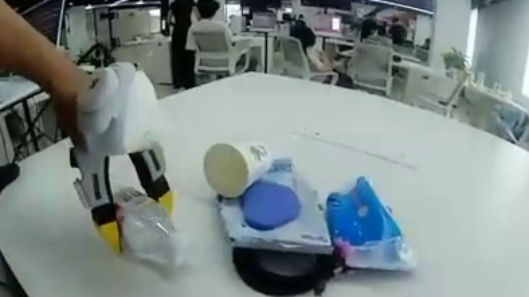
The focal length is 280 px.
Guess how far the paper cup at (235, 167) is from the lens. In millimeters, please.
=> around 352 mm
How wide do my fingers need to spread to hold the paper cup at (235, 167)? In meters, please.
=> around 0.084 m
